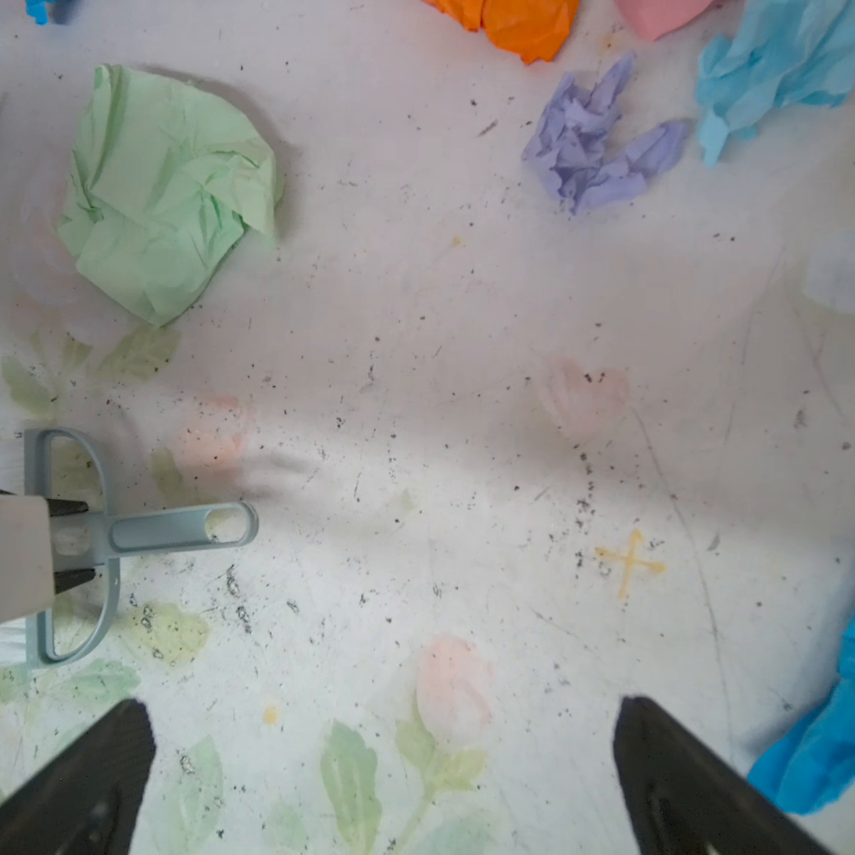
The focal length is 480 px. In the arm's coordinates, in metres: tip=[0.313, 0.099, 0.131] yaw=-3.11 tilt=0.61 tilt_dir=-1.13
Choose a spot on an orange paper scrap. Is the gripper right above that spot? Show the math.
Orange paper scrap: at (526, 28)
Going straight down, the gripper lands at: (449, 598)
Gap right in the image ≈ 0.038 m
Gap up in the image ≈ 0.231 m
Image right, in the arm's axes = (cos(yaw), sin(yaw)) = (cos(-3.11), sin(-3.11)) = (-1.000, -0.032)
Image up, in the arm's axes = (-sin(yaw), cos(yaw)) = (0.032, -1.000)
Move = gap right * image right + gap up * image up = 0.038 * (-1.000, -0.032) + 0.231 * (0.032, -1.000) = (-0.031, -0.232) m
New position = tip + move = (0.313, 0.099) + (-0.031, -0.232) = (0.282, -0.133) m
Distance to move = sqrt((-0.031)^2 + (-0.232)^2) = 0.234 m
Lined up (within 0.02 m)? 0.234 >= 0.02, so no
